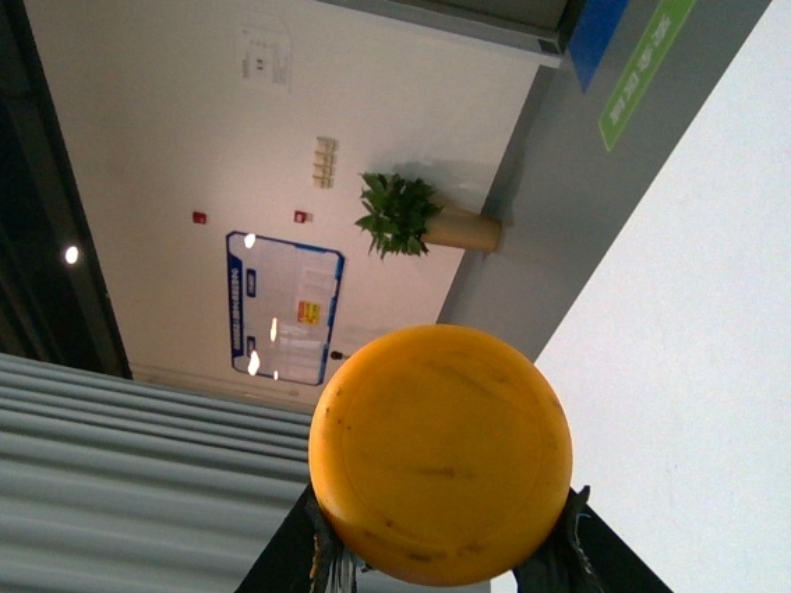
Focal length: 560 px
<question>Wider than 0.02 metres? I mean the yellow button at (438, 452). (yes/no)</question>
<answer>Yes</answer>
